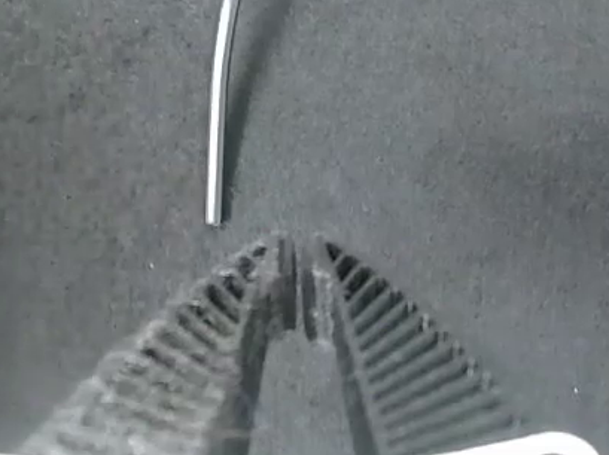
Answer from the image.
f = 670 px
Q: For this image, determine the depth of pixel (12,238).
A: Approximately 20.0 centimeters.
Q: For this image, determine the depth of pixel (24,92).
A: Approximately 19.6 centimeters.
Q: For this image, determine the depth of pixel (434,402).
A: Approximately 9.0 centimeters.
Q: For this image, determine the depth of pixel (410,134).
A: Approximately 19.1 centimeters.
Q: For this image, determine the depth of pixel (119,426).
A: Approximately 8.9 centimeters.
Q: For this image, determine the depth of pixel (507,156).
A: Approximately 19.0 centimeters.
